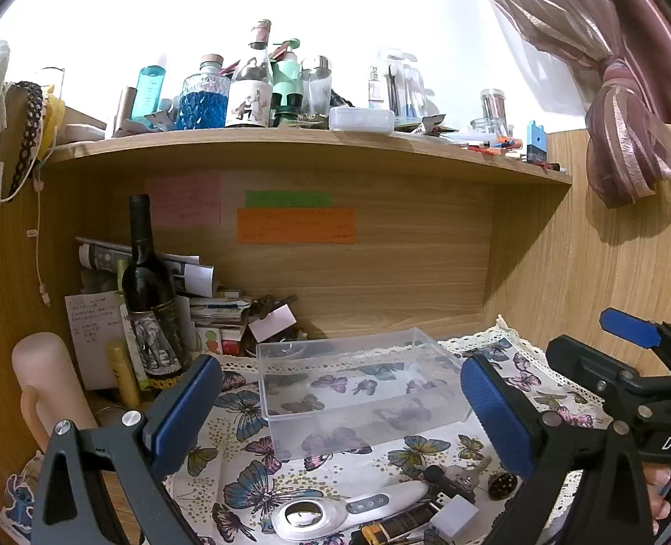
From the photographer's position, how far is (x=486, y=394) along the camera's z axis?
0.084 metres

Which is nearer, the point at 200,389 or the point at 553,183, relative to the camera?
the point at 200,389

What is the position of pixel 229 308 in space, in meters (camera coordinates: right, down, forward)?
(-0.149, 0.050, 0.388)

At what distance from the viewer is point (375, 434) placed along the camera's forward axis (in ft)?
0.936

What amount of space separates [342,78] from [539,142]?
37.5 centimetres

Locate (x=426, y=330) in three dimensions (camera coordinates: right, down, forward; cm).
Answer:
(19.3, 12.3, 58.4)

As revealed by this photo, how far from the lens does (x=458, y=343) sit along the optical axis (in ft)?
1.699

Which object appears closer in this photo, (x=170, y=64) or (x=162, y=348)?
(x=162, y=348)

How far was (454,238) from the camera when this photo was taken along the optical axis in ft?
1.804

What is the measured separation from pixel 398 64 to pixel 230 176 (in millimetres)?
354

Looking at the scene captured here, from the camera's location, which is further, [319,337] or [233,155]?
[319,337]

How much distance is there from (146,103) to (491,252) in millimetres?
692

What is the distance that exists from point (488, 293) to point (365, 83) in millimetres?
504

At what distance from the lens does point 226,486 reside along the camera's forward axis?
8.41 inches

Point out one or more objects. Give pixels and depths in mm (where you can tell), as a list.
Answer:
- wine bottle (150,310): 279 mm
- clear plastic box (355,385)

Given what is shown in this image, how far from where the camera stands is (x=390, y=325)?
22.21 inches

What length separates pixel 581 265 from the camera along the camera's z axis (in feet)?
1.098

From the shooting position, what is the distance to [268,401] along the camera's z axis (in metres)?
0.363
